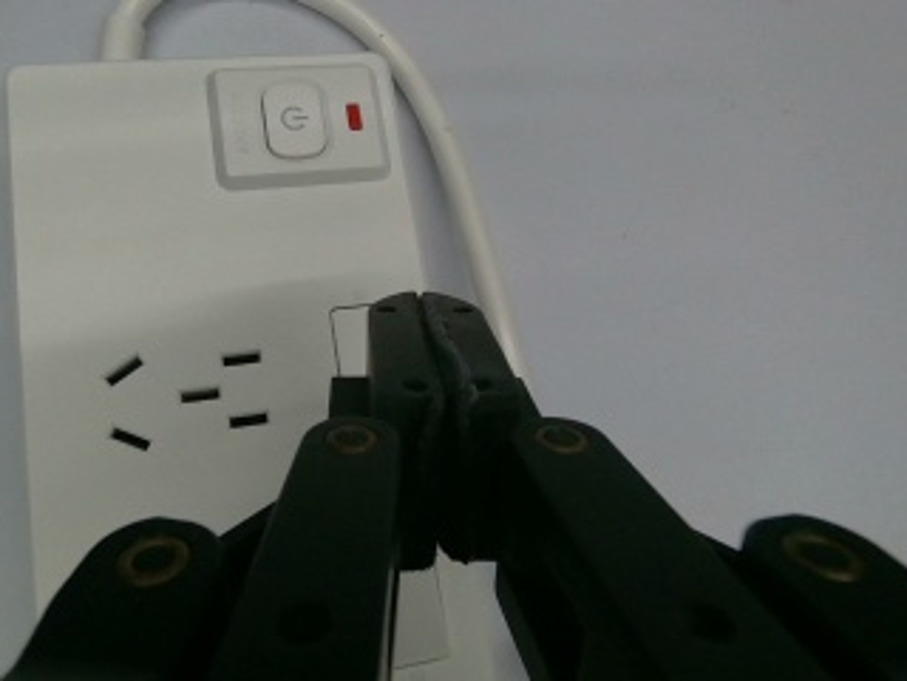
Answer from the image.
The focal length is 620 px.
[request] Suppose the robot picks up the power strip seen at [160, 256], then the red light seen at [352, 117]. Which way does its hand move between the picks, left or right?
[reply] right
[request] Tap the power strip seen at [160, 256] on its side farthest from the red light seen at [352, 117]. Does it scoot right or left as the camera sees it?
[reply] right
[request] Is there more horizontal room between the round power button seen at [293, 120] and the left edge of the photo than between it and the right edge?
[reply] no
